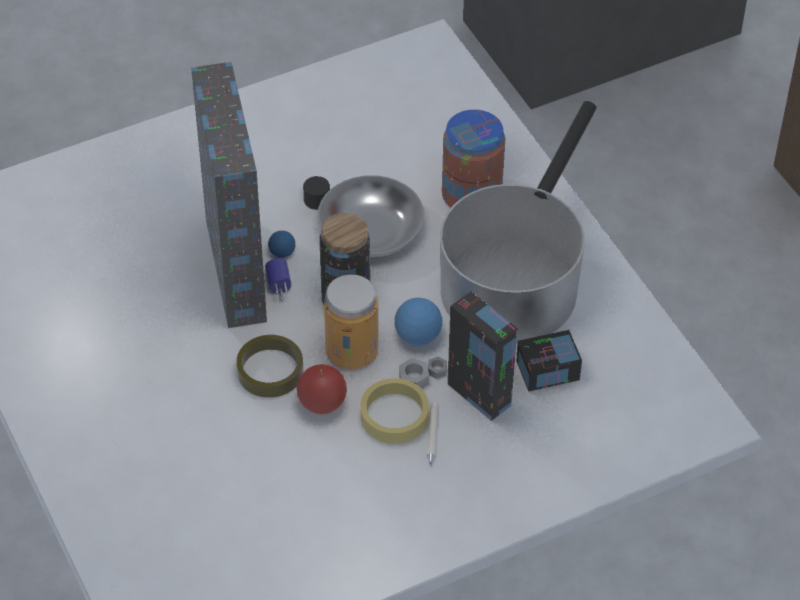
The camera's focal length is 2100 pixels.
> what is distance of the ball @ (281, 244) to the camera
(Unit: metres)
about 2.99 meters
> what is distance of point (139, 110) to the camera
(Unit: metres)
about 4.45 meters
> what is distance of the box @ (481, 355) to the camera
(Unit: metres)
about 2.75 meters
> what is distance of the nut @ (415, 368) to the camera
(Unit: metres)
about 2.88 meters
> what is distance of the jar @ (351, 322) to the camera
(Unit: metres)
about 2.81 meters
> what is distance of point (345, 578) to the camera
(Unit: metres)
about 2.67 meters
